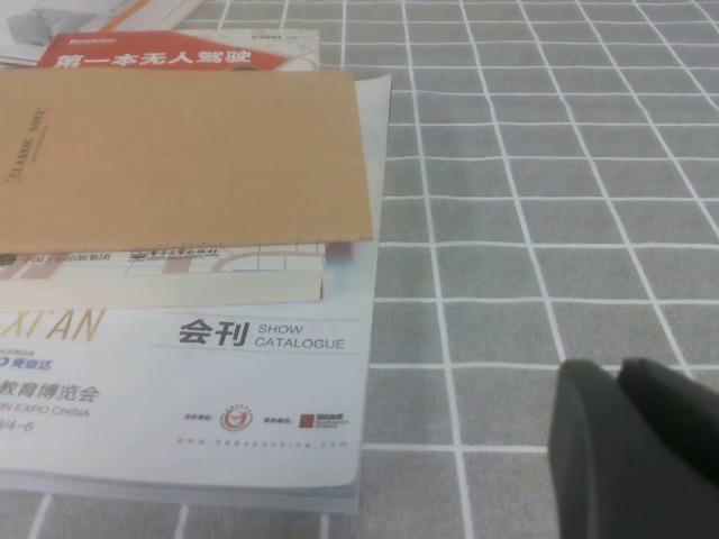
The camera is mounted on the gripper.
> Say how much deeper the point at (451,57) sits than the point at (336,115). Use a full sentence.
Measured from the camera, the point at (451,57) sits behind the point at (336,115) by 13.8 cm.
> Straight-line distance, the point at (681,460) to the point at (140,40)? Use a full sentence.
The point at (681,460) and the point at (140,40) are 44.6 cm apart.
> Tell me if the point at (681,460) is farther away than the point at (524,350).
No
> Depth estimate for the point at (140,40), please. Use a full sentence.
The range from the camera to the point at (140,40) is 44.9 cm.
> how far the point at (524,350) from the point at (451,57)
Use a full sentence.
As the crow flies, the point at (524,350) to the point at (451,57) is 28.2 cm.
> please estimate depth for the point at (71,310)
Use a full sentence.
From the viewpoint of this photo, the point at (71,310) is 29.2 cm away.
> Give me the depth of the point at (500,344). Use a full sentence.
The distance from the camera to the point at (500,344) is 28.9 cm.
